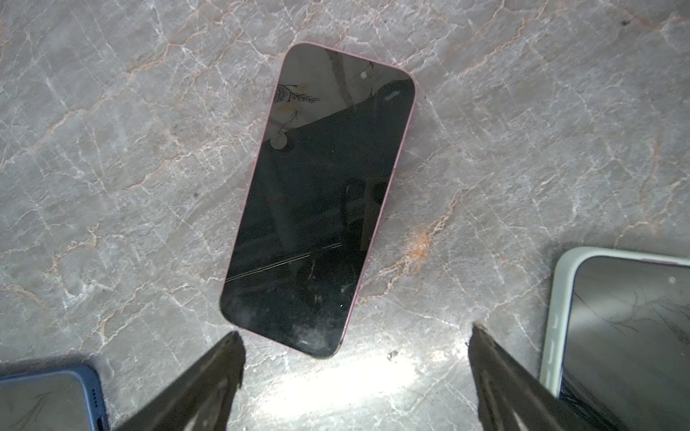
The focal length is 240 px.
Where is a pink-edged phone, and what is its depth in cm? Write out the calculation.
Location: (321, 201)
Edges: (278, 342), (355, 56)
Size in the image = sqrt((355 - 278)^2 + (342 - 56)^2) = 296 px
Physical size: about 14.6 cm
Distance = focal length * physical size / size in the image = 240 * 14.6 / 296 = 11.8 cm
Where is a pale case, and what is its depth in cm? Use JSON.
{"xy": [619, 336], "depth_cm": 11.7}
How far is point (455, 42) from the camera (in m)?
0.128
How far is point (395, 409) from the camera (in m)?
0.134
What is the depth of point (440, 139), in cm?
12.9
